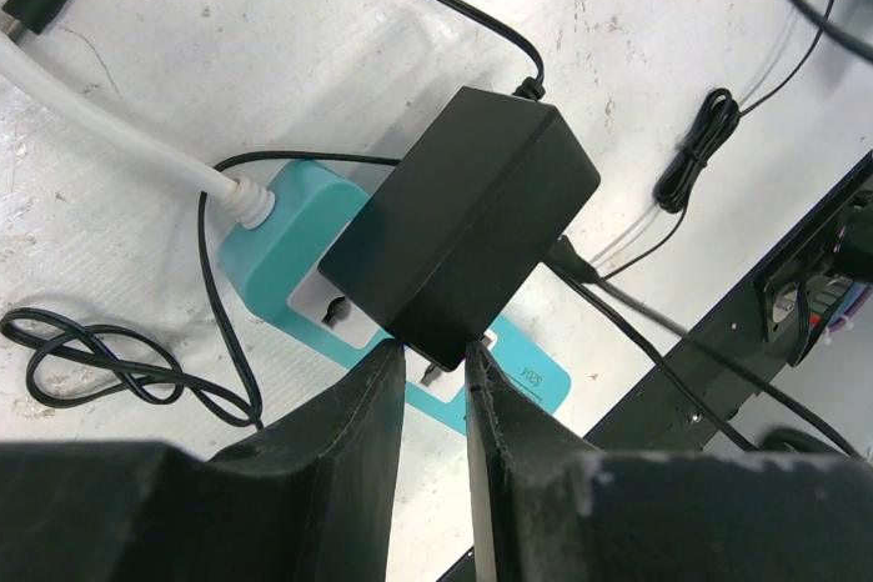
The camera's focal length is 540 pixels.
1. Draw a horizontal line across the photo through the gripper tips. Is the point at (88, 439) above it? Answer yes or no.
no
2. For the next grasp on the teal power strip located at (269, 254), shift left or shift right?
left
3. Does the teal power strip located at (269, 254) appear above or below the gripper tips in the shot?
above
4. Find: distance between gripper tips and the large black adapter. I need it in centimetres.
3.0 centimeters
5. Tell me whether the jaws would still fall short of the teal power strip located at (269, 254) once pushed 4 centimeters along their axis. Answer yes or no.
no
